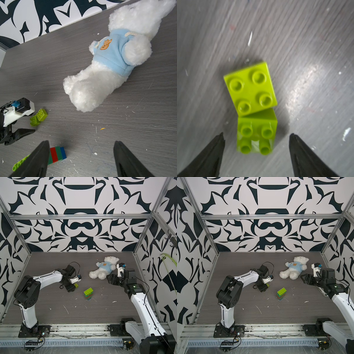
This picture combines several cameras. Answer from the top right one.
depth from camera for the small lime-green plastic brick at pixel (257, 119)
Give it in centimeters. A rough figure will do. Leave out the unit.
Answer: 8
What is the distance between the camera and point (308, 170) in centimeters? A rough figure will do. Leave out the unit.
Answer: 7
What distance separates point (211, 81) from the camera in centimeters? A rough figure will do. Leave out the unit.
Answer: 8
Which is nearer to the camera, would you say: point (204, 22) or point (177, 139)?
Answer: point (204, 22)
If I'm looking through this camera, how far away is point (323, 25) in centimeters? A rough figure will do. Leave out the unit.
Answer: 8
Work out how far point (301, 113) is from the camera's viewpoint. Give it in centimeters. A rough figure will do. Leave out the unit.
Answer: 10
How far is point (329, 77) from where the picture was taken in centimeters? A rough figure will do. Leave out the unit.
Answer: 10
